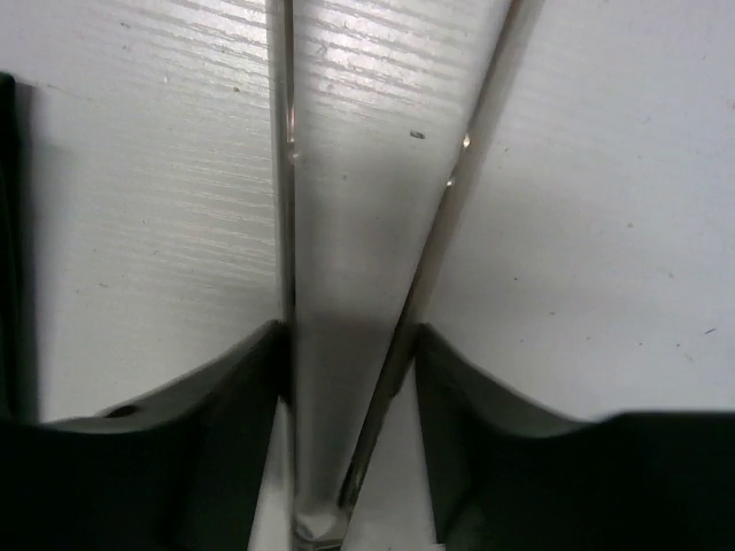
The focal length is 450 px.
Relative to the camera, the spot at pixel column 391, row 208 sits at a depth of 14 centimetres.
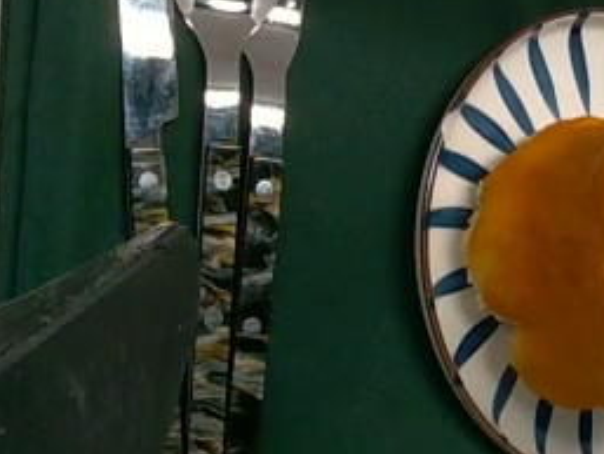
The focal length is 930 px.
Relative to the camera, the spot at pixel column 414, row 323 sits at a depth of 35 centimetres.
